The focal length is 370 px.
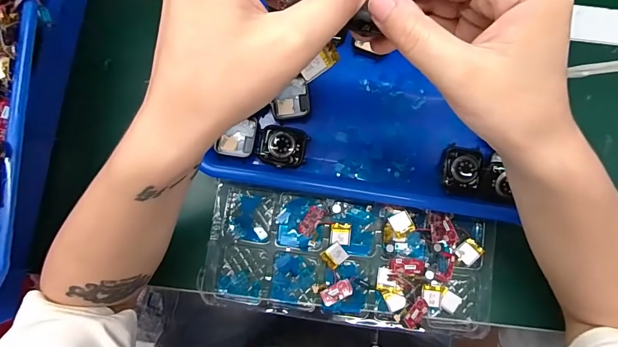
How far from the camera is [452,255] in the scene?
340 mm

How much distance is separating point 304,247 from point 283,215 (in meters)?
0.036

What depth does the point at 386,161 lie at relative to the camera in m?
0.347

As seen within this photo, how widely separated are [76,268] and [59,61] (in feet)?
0.696

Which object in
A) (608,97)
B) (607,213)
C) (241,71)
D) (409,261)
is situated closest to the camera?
(241,71)

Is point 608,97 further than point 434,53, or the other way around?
point 608,97

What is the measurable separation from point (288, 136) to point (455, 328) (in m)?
0.234

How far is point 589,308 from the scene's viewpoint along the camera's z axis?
27.4cm

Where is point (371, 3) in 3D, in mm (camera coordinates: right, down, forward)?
(30, -80, 176)

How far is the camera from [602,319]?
0.270 meters

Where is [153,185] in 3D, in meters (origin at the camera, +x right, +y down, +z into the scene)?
(-0.078, 0.006, 0.186)

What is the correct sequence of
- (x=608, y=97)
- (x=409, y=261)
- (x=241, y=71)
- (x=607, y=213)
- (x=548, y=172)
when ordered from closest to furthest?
(x=241, y=71), (x=548, y=172), (x=607, y=213), (x=409, y=261), (x=608, y=97)

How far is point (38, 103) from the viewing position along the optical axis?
325 mm

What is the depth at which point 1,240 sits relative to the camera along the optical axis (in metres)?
0.263

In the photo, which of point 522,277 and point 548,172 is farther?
point 522,277

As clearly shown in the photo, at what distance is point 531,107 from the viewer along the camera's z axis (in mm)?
172

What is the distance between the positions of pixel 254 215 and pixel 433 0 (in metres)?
0.238

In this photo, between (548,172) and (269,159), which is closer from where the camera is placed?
(548,172)

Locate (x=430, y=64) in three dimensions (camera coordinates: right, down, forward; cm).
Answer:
(5.6, -5.0, 16.9)

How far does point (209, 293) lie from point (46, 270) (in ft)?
0.416

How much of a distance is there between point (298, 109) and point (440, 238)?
18.1 cm

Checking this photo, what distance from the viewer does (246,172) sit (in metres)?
0.338

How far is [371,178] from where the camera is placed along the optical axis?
1.130 feet
